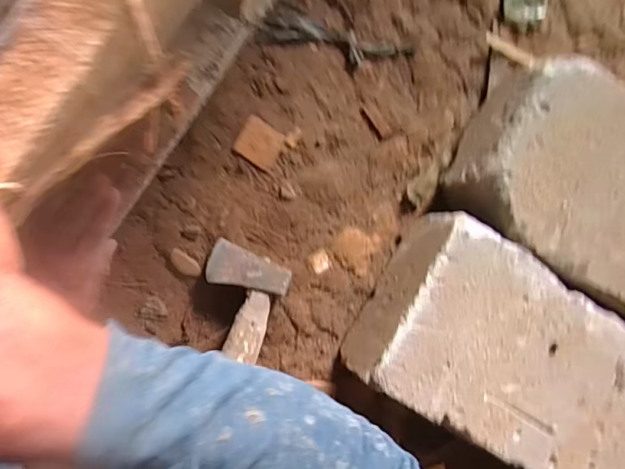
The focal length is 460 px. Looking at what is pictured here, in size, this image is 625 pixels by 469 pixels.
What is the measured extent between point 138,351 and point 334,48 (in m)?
0.466

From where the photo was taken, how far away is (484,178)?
1.646ft

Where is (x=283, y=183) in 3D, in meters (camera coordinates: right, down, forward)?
(-0.036, -0.058, 0.525)

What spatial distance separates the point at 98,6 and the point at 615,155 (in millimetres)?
535

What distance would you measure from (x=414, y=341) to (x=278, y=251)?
17.4 cm

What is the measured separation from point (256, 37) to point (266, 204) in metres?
0.186

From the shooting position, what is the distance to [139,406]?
165 millimetres

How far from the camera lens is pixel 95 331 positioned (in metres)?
0.167

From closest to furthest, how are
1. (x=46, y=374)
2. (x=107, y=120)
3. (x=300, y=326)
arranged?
(x=46, y=374) → (x=107, y=120) → (x=300, y=326)

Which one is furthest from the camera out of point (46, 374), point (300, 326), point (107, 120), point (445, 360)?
point (300, 326)

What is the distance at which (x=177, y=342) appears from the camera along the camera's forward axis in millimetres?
492

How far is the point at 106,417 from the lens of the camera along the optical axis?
154 mm

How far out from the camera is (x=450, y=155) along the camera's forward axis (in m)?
0.584

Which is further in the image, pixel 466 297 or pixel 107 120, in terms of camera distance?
pixel 466 297

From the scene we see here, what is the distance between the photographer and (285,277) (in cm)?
50.4

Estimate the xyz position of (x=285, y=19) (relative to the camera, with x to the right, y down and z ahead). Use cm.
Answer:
(-3.4, -24.3, 52.4)

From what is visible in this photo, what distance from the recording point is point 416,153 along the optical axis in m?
0.580

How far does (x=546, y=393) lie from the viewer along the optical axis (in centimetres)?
51.3

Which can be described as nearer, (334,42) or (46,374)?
(46,374)

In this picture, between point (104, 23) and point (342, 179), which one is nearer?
point (104, 23)

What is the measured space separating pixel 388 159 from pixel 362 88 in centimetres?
9.0

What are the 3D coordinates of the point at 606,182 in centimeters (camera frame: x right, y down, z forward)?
(30.5, -5.4, 53.3)

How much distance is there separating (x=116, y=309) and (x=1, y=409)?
369mm
